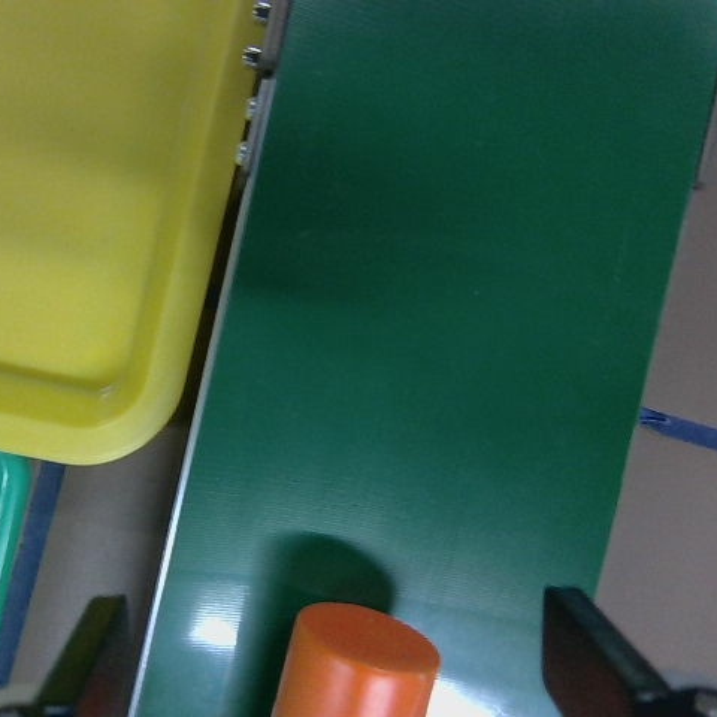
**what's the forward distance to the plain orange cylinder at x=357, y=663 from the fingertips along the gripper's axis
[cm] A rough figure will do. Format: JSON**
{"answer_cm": 4}

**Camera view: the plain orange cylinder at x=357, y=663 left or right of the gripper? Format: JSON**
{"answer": "right"}

